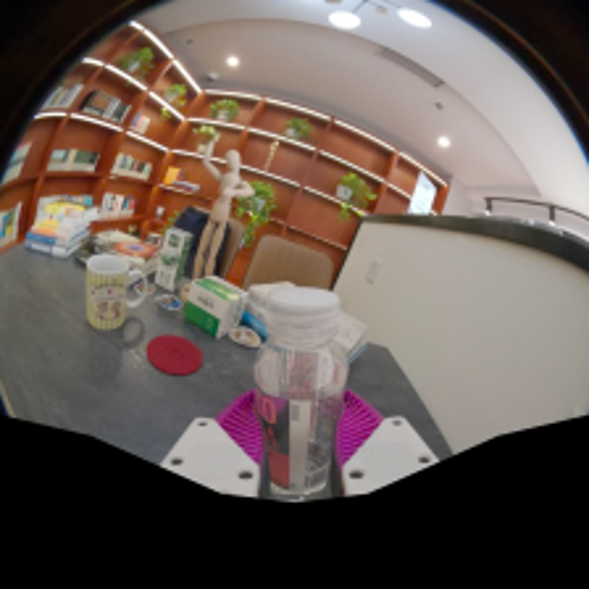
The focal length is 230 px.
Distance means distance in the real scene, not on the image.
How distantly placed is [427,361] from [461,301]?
15.8cm

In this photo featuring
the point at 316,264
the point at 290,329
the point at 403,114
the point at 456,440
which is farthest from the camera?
the point at 403,114

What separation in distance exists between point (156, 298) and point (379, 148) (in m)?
2.72

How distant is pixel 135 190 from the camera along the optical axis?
189.5cm

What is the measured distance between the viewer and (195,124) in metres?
1.97

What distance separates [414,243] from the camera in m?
0.67

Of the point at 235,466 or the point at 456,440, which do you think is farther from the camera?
the point at 456,440

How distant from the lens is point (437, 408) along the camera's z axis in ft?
1.15

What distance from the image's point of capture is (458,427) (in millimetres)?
274

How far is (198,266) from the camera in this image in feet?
1.49

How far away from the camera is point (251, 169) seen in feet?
7.01

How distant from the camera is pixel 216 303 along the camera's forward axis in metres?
0.37

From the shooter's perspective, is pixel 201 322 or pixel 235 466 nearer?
pixel 235 466

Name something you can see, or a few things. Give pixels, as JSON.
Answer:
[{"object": "clear bottle", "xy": [298, 395]}]

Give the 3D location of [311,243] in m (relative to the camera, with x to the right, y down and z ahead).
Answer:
(0.166, -0.532, 2.405)

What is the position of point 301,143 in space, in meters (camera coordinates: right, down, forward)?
(0.052, -1.531, 1.985)

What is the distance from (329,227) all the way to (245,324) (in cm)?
210.6

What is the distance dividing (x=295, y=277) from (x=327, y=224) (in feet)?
4.85
